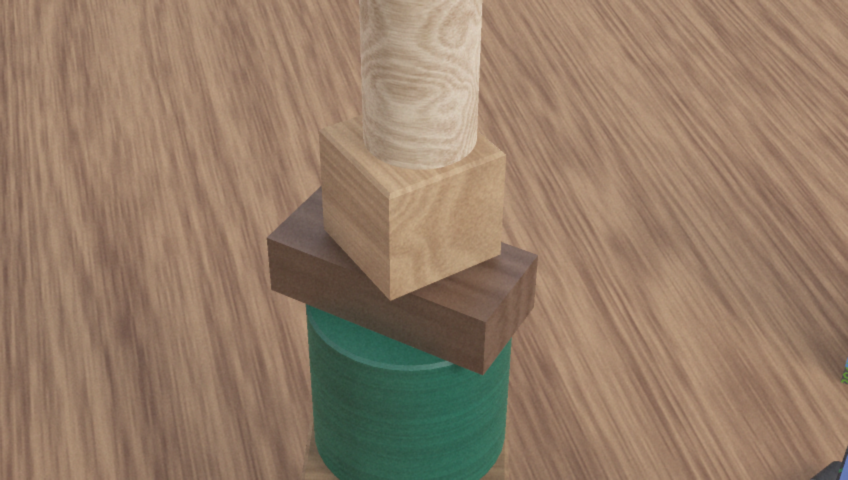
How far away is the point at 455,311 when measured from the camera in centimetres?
32.4

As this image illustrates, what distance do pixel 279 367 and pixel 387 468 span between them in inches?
5.67

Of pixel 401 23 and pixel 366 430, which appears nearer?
pixel 401 23

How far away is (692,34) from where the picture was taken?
69.0cm

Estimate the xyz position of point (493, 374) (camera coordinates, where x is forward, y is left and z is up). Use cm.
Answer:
(35.1, -1.9, -3.6)

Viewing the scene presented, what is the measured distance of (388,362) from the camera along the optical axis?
33.5 cm

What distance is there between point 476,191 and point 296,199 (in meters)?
0.266

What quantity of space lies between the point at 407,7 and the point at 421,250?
0.065 metres

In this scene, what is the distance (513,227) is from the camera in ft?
1.846

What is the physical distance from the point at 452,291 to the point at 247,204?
10.27 inches

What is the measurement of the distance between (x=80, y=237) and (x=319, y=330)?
243mm

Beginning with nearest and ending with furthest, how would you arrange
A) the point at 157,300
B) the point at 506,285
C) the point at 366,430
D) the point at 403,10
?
the point at 403,10 < the point at 506,285 < the point at 366,430 < the point at 157,300

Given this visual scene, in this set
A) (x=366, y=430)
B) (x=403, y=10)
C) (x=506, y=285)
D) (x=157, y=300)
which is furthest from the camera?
(x=157, y=300)

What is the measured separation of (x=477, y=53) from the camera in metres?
0.302

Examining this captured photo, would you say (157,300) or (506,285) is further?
(157,300)

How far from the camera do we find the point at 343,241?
13.29 inches

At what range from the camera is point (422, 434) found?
350mm

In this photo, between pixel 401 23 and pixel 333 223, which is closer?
pixel 401 23

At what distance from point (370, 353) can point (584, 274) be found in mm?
217

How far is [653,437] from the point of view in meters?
0.470

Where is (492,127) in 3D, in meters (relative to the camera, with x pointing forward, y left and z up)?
(0.621, -0.033, 0.054)

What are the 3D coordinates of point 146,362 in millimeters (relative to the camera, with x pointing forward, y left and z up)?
(497, 106, -47)

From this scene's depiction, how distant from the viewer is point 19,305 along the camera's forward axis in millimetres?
522
